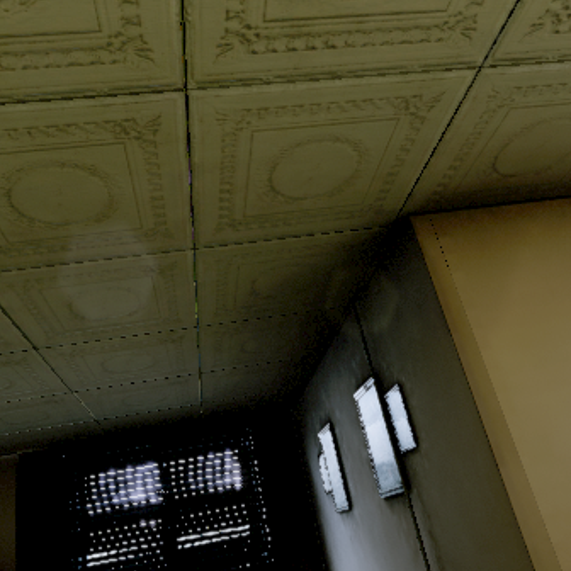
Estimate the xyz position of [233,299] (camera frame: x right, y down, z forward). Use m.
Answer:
(-0.31, 0.09, 3.20)

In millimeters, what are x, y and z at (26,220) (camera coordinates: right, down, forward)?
(-1032, -259, 2100)

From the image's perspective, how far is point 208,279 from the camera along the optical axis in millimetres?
2890

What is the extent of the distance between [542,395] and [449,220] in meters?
0.90

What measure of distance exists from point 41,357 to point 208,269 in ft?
4.66

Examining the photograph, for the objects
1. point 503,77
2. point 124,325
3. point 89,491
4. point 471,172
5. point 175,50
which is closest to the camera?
point 175,50

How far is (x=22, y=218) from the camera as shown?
6.84 ft

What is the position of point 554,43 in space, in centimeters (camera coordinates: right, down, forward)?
(89, -80, 187)

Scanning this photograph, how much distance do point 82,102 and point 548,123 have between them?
5.90ft

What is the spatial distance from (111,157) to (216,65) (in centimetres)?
52

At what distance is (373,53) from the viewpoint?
1732mm

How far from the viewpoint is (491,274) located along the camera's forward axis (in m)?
2.60

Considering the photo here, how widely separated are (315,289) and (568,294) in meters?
1.33

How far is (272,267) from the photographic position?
2.92 m

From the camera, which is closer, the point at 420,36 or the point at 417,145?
the point at 420,36

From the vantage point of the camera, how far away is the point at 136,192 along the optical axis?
210 centimetres

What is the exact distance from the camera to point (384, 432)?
3.35 m

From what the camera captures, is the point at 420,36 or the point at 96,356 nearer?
the point at 420,36

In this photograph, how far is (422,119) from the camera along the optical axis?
2.08 m

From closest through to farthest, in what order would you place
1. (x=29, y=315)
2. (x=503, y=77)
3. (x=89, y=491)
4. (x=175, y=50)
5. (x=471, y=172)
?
(x=175, y=50)
(x=503, y=77)
(x=471, y=172)
(x=29, y=315)
(x=89, y=491)

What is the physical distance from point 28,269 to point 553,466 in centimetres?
239

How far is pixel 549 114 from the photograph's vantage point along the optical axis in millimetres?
2221

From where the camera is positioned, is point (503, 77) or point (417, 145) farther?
point (417, 145)
